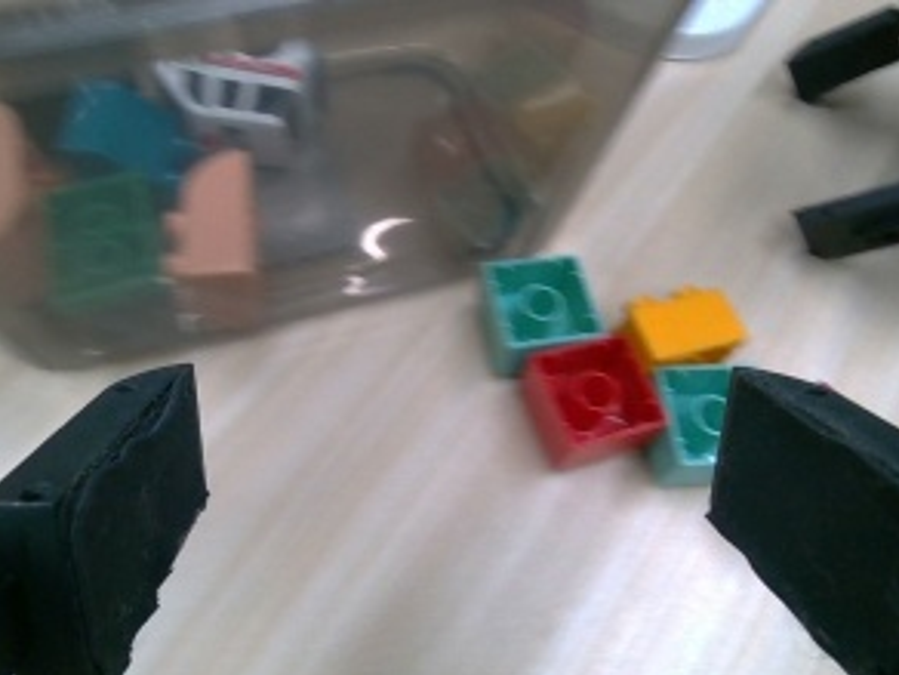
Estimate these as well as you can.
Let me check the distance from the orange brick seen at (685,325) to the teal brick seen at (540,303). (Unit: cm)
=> 4.5
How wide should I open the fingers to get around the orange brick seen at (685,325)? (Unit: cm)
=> 3.5
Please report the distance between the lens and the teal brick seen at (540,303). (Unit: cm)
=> 21.9
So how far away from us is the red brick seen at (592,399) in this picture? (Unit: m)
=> 0.207
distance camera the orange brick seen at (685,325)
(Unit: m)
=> 0.201
